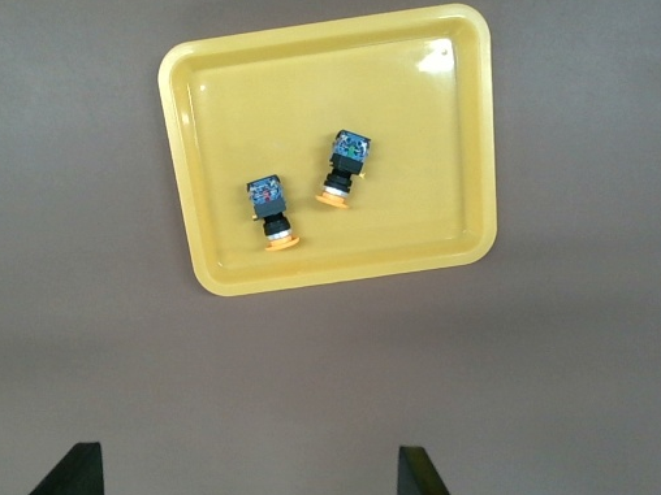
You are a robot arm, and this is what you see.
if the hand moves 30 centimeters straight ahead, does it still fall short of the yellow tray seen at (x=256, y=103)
yes
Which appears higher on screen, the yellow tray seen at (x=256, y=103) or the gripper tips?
the yellow tray seen at (x=256, y=103)
